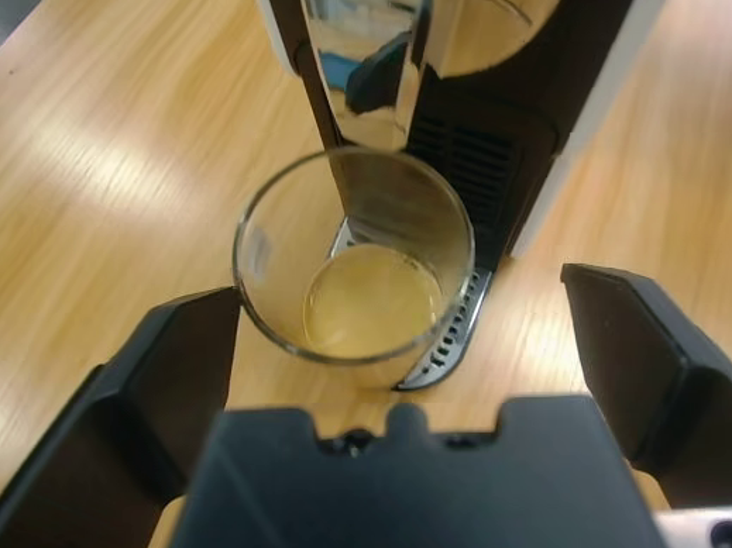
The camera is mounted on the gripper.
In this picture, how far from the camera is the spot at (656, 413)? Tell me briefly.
Estimated at 7.3 centimeters.
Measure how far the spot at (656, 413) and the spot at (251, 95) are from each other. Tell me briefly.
29.7 centimeters or so.
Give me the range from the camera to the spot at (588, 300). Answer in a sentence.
The spot at (588, 300) sits about 10.2 centimeters away.
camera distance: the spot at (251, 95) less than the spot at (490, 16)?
no
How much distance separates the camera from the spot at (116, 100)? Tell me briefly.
30.7 centimeters, roughly.
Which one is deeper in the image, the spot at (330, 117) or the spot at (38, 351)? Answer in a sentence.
The spot at (38, 351) is deeper.
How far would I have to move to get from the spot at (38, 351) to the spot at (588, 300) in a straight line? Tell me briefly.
Around 27.6 centimeters.
